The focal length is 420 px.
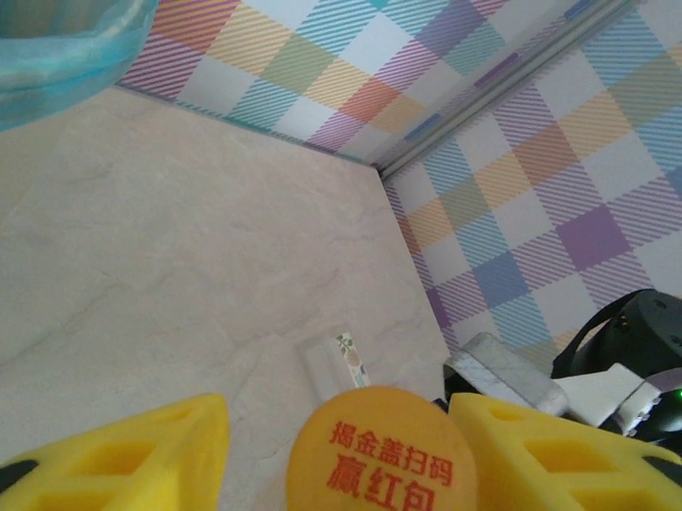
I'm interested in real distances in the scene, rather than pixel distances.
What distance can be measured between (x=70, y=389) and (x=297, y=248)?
1.141 ft

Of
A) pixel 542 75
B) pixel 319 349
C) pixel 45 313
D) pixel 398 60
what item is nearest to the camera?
pixel 45 313

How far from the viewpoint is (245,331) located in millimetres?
493

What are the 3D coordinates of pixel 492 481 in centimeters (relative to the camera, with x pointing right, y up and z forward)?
(2.5, -3.6, 6.7)

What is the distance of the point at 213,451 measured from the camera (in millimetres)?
80

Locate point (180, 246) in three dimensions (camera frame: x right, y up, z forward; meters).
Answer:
(-0.179, 0.012, 0.484)

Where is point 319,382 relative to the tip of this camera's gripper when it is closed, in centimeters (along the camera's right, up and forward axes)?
(-2.1, -12.6, 44.4)

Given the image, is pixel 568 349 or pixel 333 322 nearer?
pixel 568 349

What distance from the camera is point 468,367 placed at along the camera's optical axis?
0.16 metres

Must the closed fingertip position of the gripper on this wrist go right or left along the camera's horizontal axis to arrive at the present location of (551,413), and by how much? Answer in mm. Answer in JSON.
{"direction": "right", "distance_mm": 74}

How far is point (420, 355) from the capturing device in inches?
28.54

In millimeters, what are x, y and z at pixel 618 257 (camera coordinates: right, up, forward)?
(471, 0, 688)

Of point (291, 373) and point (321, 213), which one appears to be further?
point (321, 213)

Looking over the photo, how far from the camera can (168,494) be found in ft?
0.20

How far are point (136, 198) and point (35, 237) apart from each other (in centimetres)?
11.6

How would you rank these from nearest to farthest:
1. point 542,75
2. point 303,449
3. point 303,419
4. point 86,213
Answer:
point 303,449, point 86,213, point 303,419, point 542,75

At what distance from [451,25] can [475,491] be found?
2.362 feet

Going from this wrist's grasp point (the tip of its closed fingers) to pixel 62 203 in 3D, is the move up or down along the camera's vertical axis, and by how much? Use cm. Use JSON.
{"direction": "up", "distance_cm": 8.8}

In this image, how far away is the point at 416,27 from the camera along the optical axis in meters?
0.62

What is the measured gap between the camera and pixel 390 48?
649mm

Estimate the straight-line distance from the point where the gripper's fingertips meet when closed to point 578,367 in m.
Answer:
0.19

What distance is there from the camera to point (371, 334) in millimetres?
656

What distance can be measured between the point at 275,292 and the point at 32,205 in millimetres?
280

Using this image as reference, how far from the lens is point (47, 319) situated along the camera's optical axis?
1.167ft

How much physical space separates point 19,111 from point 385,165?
2.910 feet

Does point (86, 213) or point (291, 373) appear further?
point (291, 373)

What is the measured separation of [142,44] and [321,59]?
510 mm
